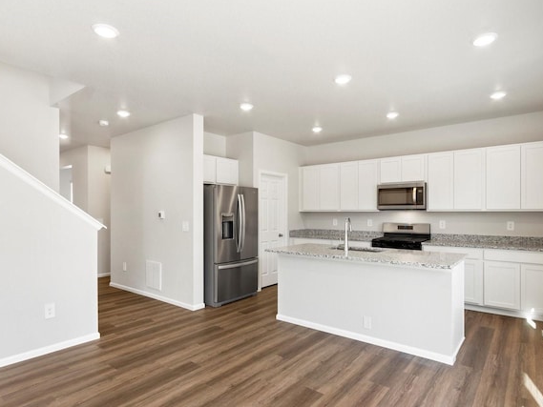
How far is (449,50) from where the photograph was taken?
2.72m

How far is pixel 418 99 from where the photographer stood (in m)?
3.93

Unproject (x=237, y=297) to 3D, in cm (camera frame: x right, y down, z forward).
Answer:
(-51, 140, 496)

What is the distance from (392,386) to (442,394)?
35 cm

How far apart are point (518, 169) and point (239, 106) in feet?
12.1

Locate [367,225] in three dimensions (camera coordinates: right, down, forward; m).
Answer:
(1.73, 0.39, 5.92)

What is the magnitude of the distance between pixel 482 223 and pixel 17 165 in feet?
18.9

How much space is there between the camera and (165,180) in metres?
4.98

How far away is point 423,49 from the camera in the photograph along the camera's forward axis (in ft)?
8.86

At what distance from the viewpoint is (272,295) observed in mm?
5245

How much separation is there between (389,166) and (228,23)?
3.78 meters

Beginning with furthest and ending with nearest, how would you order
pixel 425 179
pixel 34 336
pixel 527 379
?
1. pixel 425 179
2. pixel 34 336
3. pixel 527 379

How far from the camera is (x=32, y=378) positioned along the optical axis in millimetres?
2710

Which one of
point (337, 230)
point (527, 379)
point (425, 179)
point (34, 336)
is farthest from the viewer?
point (337, 230)

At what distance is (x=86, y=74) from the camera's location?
3.33m

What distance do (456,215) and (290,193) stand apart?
280 cm

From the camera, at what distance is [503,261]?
13.6 ft

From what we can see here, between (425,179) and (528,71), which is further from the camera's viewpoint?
(425,179)

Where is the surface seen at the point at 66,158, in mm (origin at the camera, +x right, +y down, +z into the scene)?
(-4398, -960, 7345)

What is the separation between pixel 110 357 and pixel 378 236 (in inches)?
169

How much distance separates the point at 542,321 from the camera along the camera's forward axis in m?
3.91

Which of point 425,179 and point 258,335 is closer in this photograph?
point 258,335

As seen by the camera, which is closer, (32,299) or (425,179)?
(32,299)
